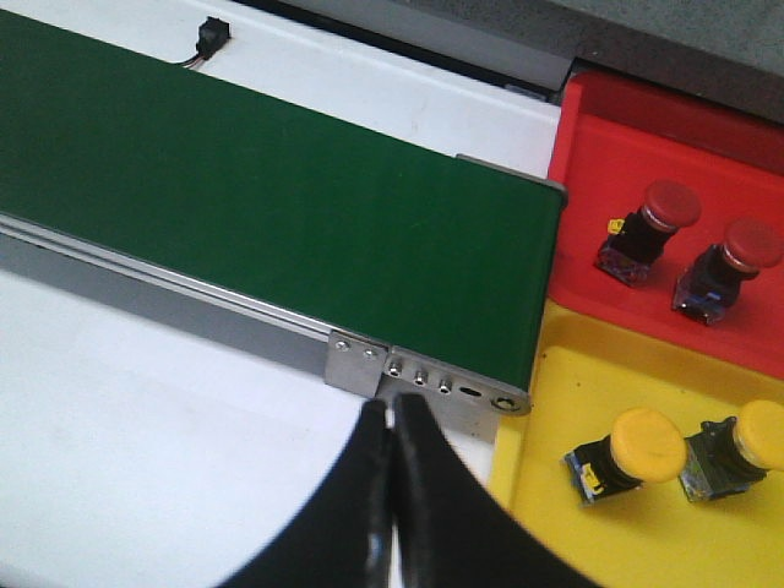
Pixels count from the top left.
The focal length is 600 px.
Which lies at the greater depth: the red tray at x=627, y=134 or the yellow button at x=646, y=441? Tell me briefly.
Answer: The red tray, by depth.
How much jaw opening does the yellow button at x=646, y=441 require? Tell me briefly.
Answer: Somewhere near 1.5 inches.
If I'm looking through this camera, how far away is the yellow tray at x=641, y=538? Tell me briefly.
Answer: Around 13.7 inches.
